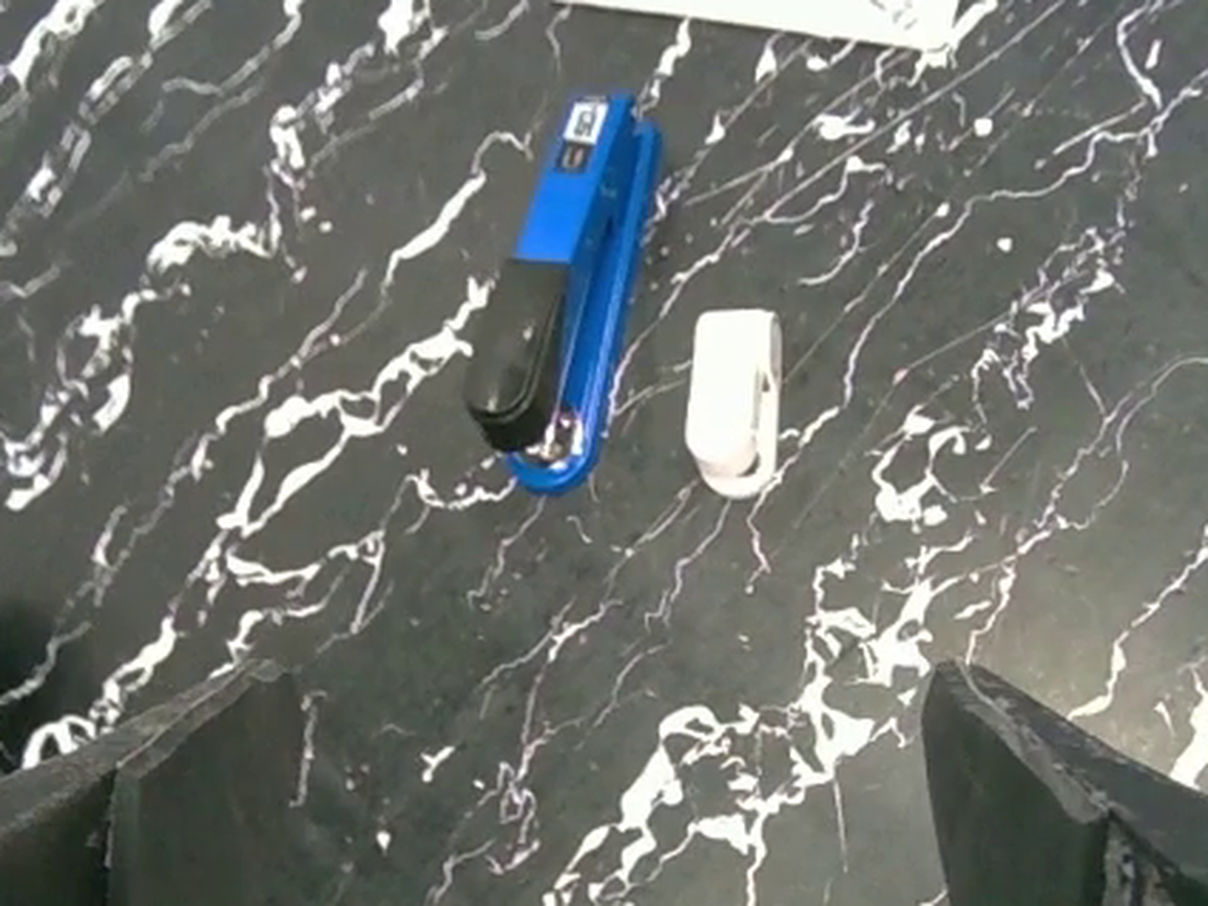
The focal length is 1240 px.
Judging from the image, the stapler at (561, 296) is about 14.7 centimetres long.
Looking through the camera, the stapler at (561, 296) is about 42.7 centimetres away.
